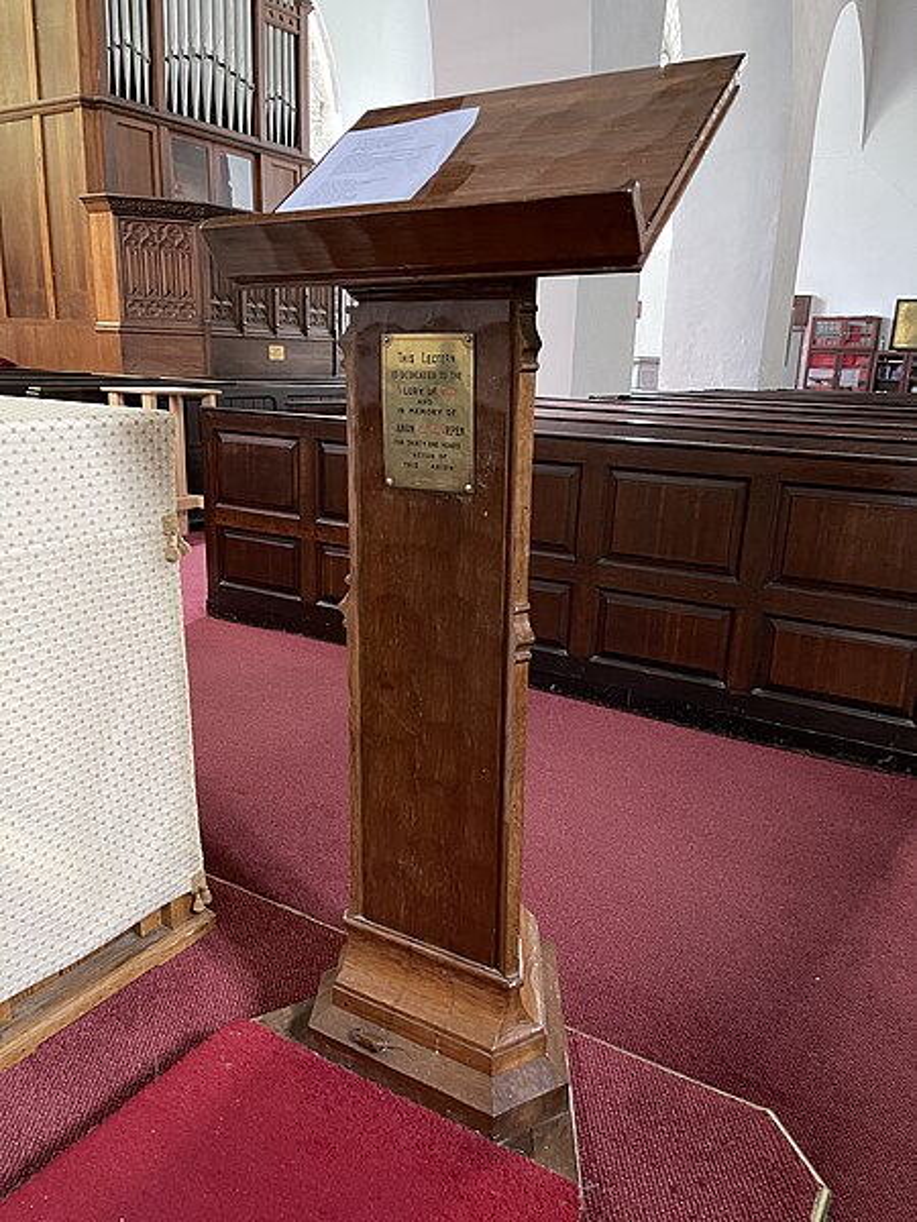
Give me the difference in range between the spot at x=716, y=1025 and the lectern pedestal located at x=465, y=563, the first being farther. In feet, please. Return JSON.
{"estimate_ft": 1.1}
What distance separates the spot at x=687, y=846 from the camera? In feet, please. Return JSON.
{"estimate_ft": 8.1}
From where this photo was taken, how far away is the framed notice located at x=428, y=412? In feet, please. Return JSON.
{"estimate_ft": 5.2}
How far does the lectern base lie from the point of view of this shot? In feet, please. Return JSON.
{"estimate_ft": 5.6}
